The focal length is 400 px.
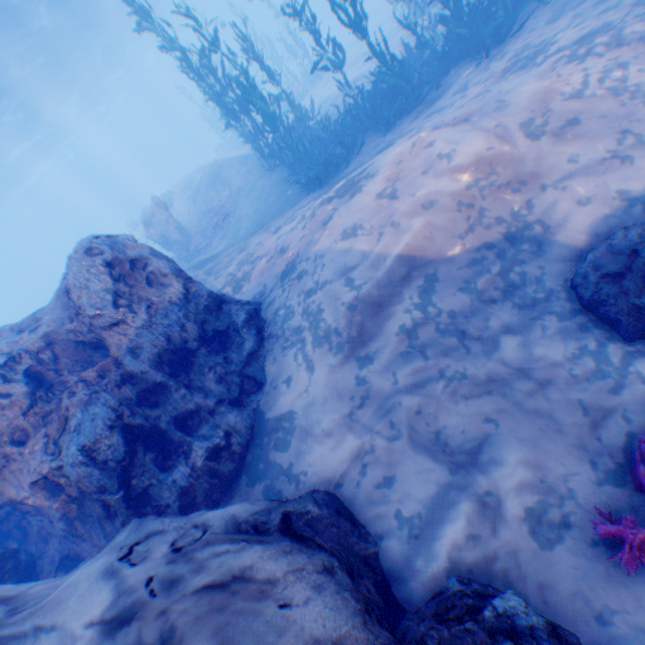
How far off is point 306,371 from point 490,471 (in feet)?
8.40

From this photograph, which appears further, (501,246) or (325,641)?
(501,246)

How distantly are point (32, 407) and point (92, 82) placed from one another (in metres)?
45.4

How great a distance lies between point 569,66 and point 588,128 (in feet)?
5.37

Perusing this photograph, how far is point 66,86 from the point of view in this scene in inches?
1333

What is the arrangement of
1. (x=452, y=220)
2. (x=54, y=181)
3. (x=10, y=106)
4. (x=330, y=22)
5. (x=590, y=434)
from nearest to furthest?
(x=590, y=434)
(x=452, y=220)
(x=10, y=106)
(x=54, y=181)
(x=330, y=22)

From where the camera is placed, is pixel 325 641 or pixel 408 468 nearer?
pixel 325 641

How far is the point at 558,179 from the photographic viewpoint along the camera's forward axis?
5.80 meters

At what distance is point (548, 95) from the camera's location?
6.56 metres

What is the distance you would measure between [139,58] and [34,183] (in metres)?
21.1

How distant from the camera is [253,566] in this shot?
3056mm

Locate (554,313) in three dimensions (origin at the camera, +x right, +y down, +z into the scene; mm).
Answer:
(2772, -93, 4987)

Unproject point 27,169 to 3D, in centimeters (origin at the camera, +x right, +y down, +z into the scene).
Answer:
(-3254, -1671, 4358)

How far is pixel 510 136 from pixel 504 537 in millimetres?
5547

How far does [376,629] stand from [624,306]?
4.07 meters

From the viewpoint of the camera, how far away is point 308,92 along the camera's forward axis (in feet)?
93.0

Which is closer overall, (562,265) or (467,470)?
(467,470)

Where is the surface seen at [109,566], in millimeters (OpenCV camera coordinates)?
(-1808, 2066, 3260)

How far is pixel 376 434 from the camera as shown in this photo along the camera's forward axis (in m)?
4.80

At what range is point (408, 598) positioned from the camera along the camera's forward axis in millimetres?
3820

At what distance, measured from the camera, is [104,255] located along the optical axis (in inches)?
245

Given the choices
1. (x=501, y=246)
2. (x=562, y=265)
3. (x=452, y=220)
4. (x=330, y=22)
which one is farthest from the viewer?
(x=330, y=22)

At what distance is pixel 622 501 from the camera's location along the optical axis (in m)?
3.79
